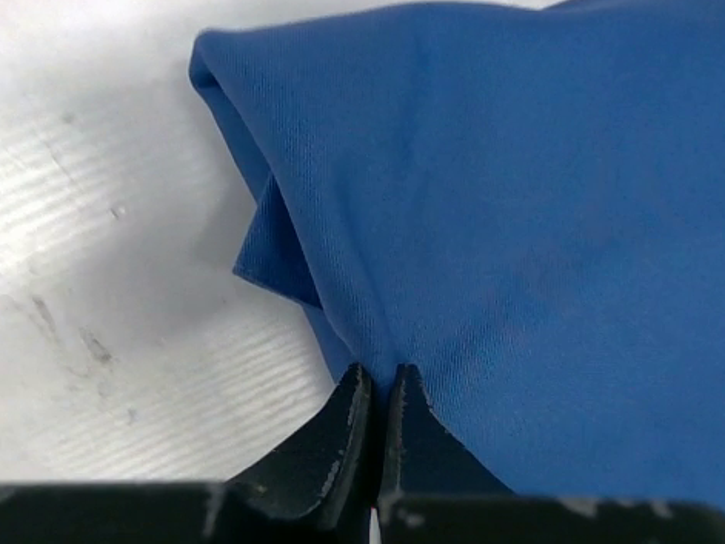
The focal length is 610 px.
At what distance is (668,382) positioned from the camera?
0.185 meters

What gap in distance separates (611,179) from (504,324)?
5.6 cm

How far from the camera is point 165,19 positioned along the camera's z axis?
190 mm

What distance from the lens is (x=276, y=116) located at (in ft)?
0.495

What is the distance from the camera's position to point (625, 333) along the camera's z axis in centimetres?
17.8

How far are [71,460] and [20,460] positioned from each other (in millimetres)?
14

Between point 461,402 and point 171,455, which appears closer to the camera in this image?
point 461,402

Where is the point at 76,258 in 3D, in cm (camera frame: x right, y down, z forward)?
(-8.7, -0.4, 19.3)

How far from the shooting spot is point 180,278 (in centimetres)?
20.3

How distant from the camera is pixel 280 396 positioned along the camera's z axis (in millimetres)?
220

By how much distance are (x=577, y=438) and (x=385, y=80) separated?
11.6cm

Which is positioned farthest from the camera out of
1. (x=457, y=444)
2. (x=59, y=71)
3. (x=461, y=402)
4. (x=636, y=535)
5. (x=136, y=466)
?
(x=136, y=466)

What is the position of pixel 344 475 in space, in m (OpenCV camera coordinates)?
(-0.002, 0.027, 0.080)

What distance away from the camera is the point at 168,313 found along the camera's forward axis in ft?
0.668

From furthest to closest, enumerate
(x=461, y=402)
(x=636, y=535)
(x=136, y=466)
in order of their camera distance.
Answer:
(x=136, y=466)
(x=461, y=402)
(x=636, y=535)

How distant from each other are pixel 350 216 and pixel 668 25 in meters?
0.119

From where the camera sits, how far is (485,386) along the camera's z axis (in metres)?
0.162

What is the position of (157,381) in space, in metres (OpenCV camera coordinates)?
(-0.068, 0.037, 0.206)

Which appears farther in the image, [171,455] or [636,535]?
[171,455]

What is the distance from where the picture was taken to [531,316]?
0.550ft

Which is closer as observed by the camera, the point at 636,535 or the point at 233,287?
the point at 636,535

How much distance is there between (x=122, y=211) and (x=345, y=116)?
83 mm

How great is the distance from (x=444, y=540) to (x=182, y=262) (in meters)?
0.184
